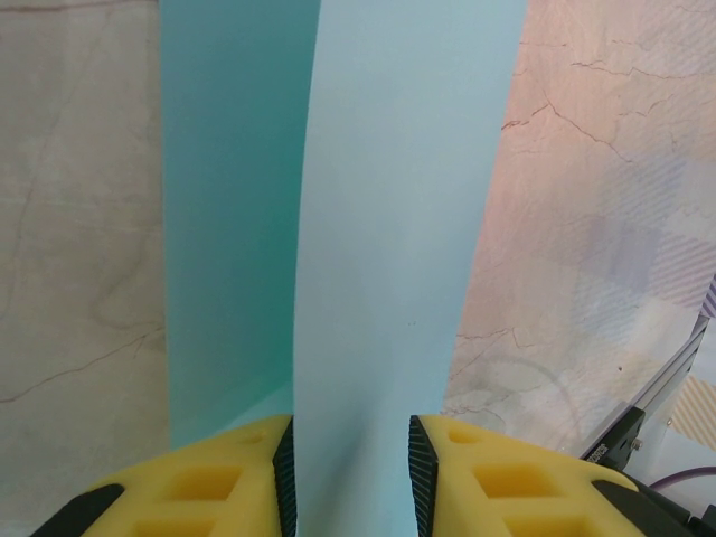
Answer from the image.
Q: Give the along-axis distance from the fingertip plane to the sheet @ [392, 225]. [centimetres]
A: 2.8
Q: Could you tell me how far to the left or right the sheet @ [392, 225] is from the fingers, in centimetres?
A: right: 0.9
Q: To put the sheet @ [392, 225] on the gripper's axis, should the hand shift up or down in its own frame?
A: up
